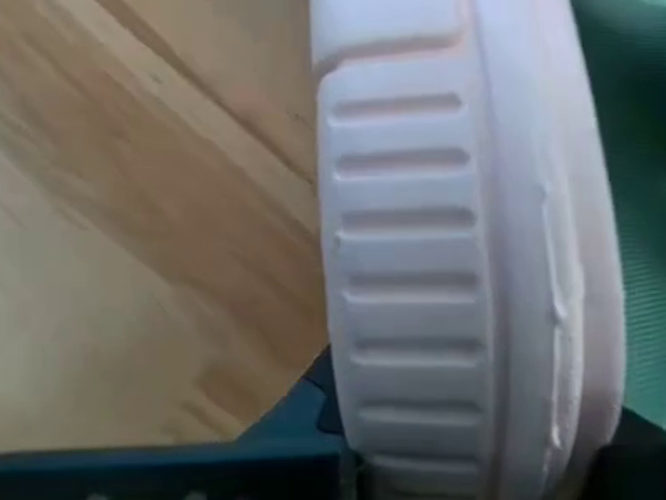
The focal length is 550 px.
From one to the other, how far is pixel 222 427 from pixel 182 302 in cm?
3.0

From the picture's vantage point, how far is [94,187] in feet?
0.440

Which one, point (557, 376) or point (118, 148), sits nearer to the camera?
point (557, 376)

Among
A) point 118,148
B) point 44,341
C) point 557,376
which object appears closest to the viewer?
point 557,376

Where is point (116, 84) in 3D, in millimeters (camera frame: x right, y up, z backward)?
(-55, 42, -142)

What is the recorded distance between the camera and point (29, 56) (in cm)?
13.6

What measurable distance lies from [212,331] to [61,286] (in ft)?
0.108

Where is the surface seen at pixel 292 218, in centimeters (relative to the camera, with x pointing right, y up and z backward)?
(-1.0, 0.8, -14.4)

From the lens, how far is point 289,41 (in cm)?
16.2

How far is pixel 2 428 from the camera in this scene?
110mm

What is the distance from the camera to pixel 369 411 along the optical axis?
0.059 m

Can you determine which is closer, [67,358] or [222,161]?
[67,358]

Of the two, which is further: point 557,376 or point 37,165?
point 37,165

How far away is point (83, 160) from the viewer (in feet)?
0.444

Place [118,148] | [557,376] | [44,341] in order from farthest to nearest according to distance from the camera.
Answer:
[118,148] → [44,341] → [557,376]

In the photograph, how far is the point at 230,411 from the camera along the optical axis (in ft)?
0.414

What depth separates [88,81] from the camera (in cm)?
13.9

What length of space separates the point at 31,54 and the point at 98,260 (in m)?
0.056

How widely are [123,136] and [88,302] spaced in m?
0.044

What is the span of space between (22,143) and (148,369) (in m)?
0.061

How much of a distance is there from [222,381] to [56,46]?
0.092m

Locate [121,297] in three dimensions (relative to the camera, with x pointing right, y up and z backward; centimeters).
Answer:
(-4.6, -1.0, -12.3)

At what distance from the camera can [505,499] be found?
2.32 inches
